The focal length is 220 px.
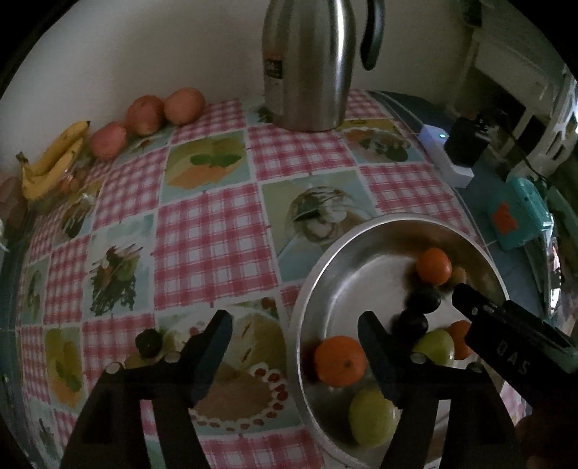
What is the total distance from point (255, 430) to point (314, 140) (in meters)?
0.340

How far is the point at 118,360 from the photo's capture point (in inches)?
6.13

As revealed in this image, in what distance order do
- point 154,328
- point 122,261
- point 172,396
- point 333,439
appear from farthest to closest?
1. point 122,261
2. point 154,328
3. point 333,439
4. point 172,396

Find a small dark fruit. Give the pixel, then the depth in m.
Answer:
(148, 343), 0.151 m

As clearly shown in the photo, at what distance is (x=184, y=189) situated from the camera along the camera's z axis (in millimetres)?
240

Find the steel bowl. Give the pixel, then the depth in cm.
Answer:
(325,267), 16.7 cm

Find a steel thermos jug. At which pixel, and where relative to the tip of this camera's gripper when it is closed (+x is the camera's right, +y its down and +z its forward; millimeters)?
(311,65), offset (23, -265, 68)

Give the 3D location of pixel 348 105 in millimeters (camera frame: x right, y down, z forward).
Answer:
(104, -276, 336)

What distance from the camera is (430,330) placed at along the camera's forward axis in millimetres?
175

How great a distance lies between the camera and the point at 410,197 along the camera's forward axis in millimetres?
239

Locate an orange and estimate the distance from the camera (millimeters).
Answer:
(339, 361), 137 millimeters

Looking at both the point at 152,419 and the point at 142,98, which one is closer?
the point at 152,419

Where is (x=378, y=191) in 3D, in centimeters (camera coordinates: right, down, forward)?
(10.1, -7.4, 24.1)

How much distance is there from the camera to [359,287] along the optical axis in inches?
7.53

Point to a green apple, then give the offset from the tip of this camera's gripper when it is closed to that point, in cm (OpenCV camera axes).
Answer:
(435, 346), offset (11.2, 3.8, 0.5)

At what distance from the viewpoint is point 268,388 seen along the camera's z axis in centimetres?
15.7

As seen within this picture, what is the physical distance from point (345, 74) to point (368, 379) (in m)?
0.355

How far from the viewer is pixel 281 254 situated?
207 millimetres

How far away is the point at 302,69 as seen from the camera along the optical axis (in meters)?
0.204

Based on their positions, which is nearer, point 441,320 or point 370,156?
point 441,320

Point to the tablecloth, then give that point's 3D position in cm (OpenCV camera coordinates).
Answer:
(213, 245), at (-7.8, -0.8, 21.0)

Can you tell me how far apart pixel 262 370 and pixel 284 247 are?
11.3 cm

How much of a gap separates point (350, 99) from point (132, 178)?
40.9 cm
